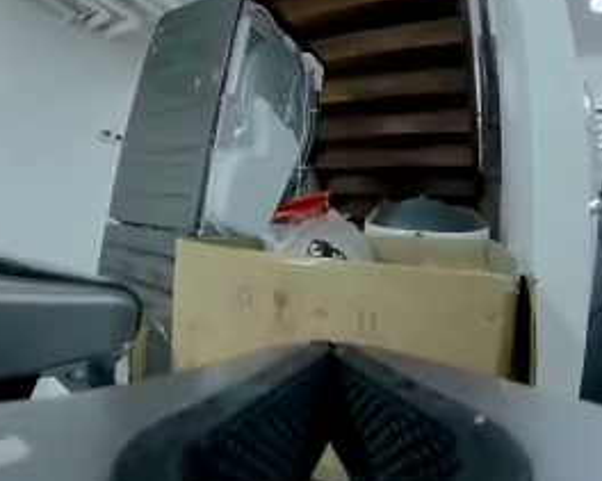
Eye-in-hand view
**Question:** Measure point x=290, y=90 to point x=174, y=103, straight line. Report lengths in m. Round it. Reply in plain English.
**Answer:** The estimated distance from point x=174, y=103 to point x=290, y=90 is 0.42 m.

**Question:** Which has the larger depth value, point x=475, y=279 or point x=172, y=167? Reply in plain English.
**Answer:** Looking at point x=475, y=279 and point x=172, y=167, the one further back is point x=172, y=167.

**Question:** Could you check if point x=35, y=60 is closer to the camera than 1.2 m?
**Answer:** no

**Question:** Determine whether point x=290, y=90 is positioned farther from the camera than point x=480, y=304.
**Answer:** yes

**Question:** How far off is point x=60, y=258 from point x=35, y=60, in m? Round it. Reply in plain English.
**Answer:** Measured point to point, point x=35, y=60 and point x=60, y=258 are 1.38 m apart.

